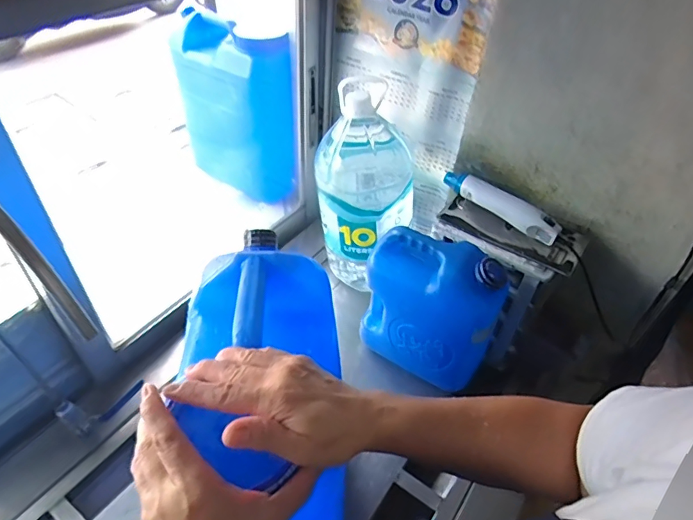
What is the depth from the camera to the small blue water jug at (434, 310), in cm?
82.4
